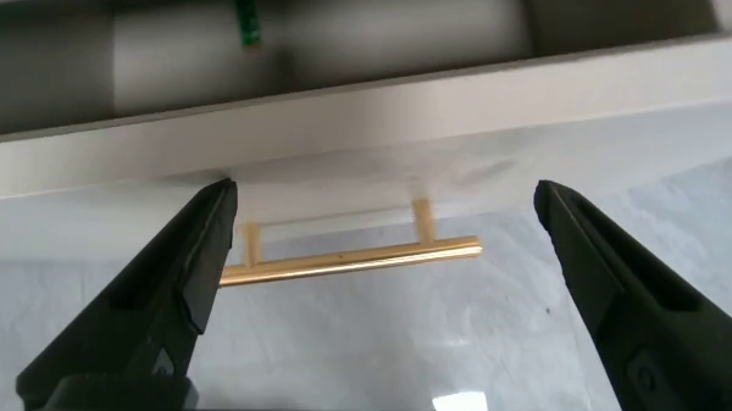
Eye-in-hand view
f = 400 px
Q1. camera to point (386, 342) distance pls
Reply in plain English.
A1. About 64.6 centimeters from the camera.

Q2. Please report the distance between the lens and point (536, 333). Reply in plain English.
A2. The camera is 64.0 centimeters from point (536, 333).

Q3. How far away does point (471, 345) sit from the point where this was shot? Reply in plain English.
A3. Point (471, 345) sits about 63.8 centimeters away.

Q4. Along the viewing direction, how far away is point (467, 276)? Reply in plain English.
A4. It's about 64.7 centimeters away.

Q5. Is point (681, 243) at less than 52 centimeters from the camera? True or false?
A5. False

